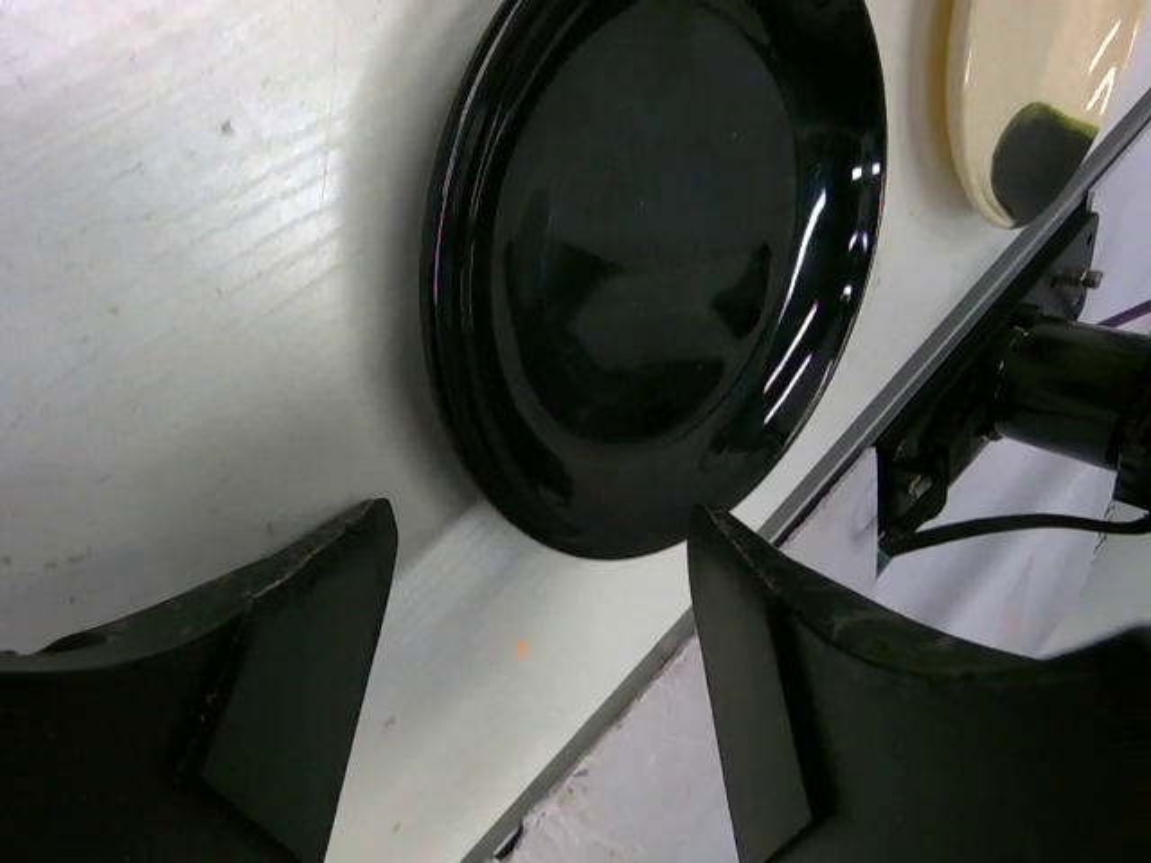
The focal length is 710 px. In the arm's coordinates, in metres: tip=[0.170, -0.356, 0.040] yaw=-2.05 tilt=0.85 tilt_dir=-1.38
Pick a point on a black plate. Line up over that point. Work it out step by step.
Black plate: at (653, 214)
Going straight down, the gripper lands at: (520, 508)
Gap right in the picture ≈ 0.048 m
Gap up in the picture ≈ 0.058 m
Picture right, in the arm's axes = (cos(yaw), sin(yaw)) = (cos(-2.05), sin(-2.05)) = (-0.461, -0.887)
Picture up, in the arm's axes = (-sin(yaw), cos(yaw)) = (0.887, -0.461)
Move = gap right × picture right + gap up × picture up = 0.048 × (-0.461, -0.887) + 0.058 × (0.887, -0.461) = (0.029, -0.069) m
Goal = tip + move = (0.170, -0.356) + (0.029, -0.069) = (0.199, -0.425) m
Length of the move = √(0.029² + (-0.069)²) = 0.075 m
Lined up before the move (within 0.02 m)? 0.075 ≥ 0.02, so no
